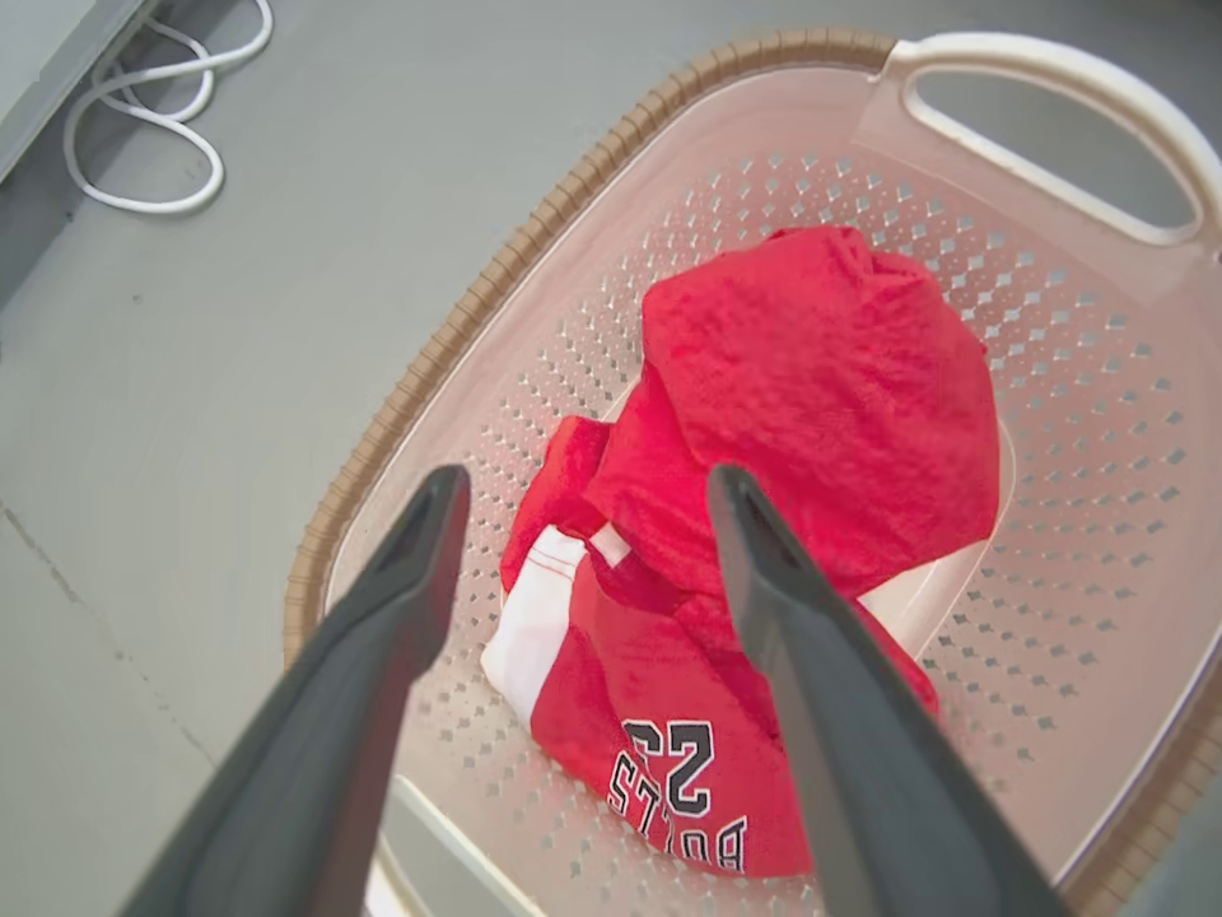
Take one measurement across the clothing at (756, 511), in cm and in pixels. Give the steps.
True size ≈ 22.1 cm
Opposite edges: (605, 795), (893, 256)
Size in the image = √((893 - 605)² + (795 - 256)²) = 611 px
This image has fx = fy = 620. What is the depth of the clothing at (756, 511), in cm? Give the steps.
Depth = focal length · true size / size in the image = 620 · 22.1 / 611 = 22.4 cm
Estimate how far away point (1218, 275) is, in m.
0.17
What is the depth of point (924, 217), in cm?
23.5
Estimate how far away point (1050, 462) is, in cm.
25.8
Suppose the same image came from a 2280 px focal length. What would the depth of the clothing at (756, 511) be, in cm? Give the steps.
Depth = focal length · true size / size in the image = 2280 · 22.1 / 611 = 82.5 cm
